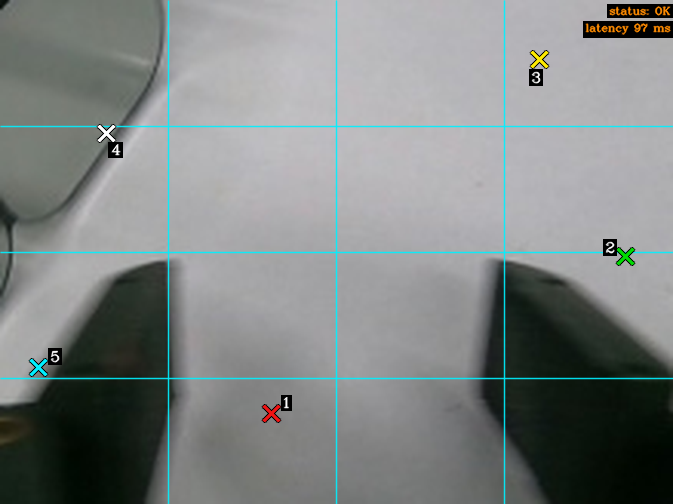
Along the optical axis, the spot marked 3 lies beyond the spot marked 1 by 4.4cm.
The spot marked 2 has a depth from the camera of 12.9cm.
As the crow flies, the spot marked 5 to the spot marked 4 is 5.6cm.
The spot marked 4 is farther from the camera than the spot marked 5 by 2.9cm.
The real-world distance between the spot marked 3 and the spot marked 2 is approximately 5.2cm.
